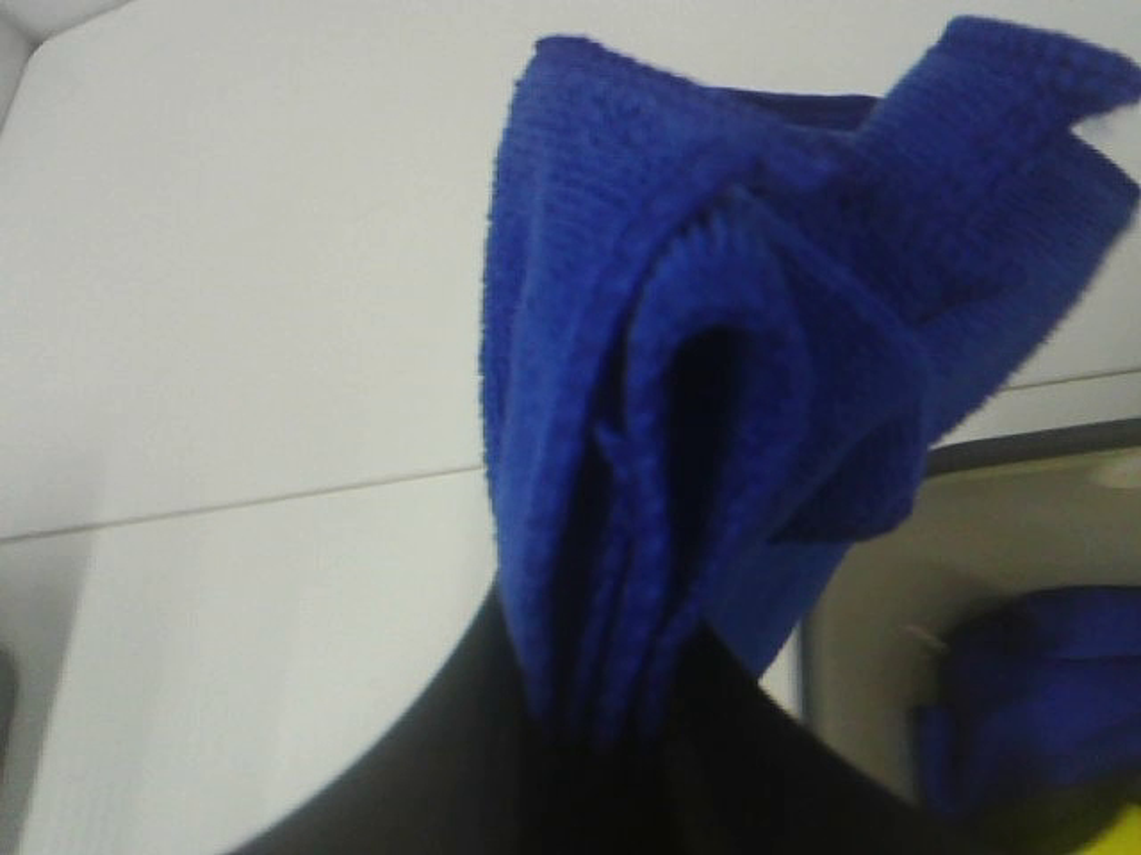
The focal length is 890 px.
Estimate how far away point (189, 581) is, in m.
0.665
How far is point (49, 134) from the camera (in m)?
1.030
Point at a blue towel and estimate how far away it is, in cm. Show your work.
Pixel: (1036, 720)
Edges: (1028, 595), (1028, 798)
Size in the image = 798 - 595 = 203 px
Real size ≈ 7.7 cm
Distance = focal length × real size / size in the image = 890 × 7.7 / 203 = 33.8 cm
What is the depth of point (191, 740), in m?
0.608
